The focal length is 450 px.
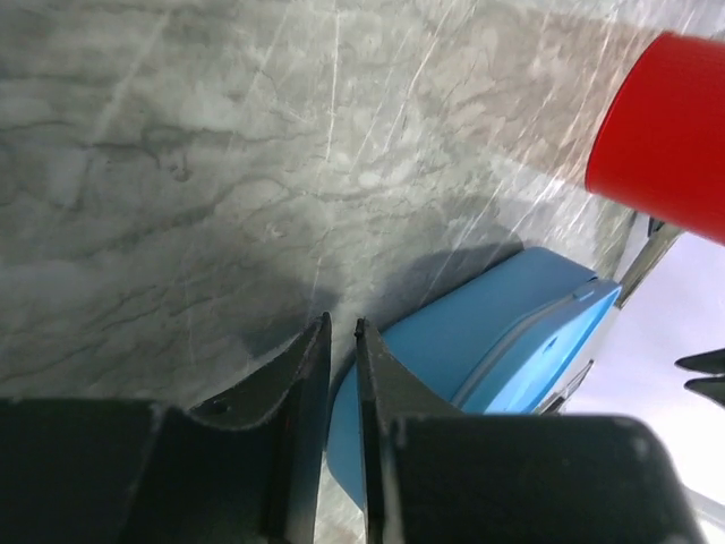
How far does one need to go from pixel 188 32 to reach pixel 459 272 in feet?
0.55

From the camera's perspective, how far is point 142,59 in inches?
3.06

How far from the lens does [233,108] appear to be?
94 millimetres

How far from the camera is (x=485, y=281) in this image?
8.50 inches

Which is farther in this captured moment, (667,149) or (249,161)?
(667,149)

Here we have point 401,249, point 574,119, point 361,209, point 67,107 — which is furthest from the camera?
point 574,119

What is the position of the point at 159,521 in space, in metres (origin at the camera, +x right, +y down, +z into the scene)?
(-0.016, 0.020, 0.035)

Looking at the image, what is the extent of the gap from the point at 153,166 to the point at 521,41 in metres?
0.14

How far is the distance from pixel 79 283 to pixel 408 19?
102 millimetres

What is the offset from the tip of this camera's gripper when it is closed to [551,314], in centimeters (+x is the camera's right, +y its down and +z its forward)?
(8.6, -0.1, 3.6)

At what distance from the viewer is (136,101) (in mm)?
80

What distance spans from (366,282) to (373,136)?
57 mm

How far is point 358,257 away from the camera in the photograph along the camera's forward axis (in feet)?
0.51

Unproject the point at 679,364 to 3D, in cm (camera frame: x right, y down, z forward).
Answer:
(31.4, 8.8, 43.3)

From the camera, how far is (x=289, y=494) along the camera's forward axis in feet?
0.24

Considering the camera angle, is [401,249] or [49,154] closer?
[49,154]

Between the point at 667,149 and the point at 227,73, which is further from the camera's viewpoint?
the point at 667,149

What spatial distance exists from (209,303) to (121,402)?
0.09 m

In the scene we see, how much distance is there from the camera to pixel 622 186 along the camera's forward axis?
0.28 metres

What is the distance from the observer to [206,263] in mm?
110

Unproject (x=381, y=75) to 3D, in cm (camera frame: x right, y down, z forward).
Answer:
(0.5, -5.4, 12.0)

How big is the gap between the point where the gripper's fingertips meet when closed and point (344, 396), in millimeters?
48

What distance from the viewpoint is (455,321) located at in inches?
7.22

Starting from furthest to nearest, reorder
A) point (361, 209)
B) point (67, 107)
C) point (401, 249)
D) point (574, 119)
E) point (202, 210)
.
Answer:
point (574, 119)
point (401, 249)
point (361, 209)
point (202, 210)
point (67, 107)

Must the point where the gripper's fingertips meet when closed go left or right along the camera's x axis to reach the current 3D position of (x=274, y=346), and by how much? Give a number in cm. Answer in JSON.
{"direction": "left", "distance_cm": 2.3}

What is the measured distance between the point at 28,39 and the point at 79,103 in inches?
0.43

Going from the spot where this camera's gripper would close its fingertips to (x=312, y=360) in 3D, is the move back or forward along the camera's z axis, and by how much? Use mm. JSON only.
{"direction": "back", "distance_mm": 44}
